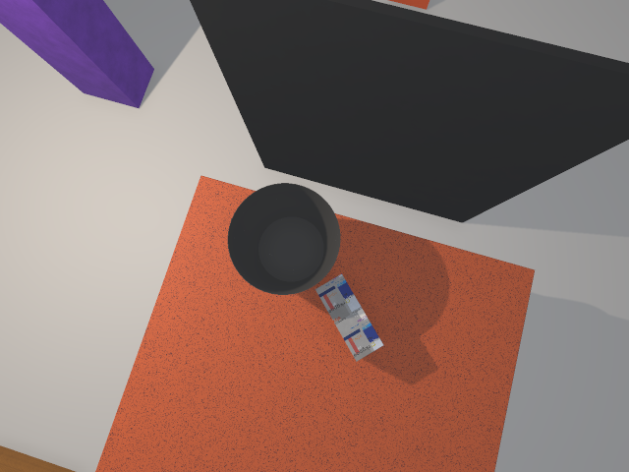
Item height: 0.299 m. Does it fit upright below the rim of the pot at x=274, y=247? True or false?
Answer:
false
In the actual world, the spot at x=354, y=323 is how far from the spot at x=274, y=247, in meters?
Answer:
roughly 0.286 m
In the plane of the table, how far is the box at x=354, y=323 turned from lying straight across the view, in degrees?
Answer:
roughly 60°
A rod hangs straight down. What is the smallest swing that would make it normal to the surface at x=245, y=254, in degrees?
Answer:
roughly 79°
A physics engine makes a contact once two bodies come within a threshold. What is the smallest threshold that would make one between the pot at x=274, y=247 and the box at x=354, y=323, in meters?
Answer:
roughly 0.014 m
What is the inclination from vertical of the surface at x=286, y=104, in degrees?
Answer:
roughly 0°
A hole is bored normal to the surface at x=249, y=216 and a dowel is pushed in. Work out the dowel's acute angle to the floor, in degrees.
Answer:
roughly 9°
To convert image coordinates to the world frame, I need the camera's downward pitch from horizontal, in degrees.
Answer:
roughly 81°
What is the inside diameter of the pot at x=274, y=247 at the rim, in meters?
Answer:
roughly 0.234 m
